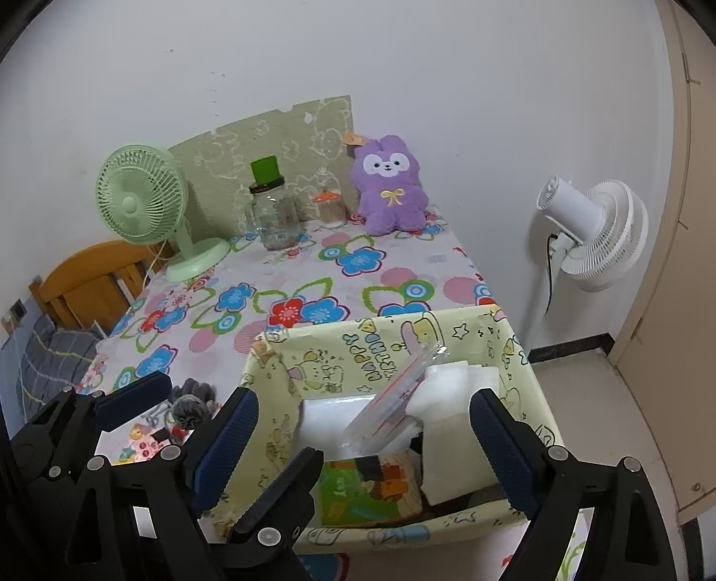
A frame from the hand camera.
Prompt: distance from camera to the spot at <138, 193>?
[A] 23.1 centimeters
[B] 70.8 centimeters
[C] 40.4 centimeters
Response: C

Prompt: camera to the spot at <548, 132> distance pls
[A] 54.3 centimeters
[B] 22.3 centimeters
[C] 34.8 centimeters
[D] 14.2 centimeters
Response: A

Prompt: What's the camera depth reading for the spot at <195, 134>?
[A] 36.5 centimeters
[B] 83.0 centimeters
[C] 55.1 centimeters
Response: C

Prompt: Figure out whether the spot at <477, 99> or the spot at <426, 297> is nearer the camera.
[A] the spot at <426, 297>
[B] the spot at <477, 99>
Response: A

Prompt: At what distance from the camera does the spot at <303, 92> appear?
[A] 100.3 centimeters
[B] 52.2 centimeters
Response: B

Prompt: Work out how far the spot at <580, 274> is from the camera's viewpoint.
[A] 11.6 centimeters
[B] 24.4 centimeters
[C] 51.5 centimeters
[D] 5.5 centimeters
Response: C

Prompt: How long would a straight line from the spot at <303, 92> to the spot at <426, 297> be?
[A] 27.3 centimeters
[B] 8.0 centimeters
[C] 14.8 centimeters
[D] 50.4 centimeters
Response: D

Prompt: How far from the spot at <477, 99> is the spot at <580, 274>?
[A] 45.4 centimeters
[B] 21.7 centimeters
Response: A

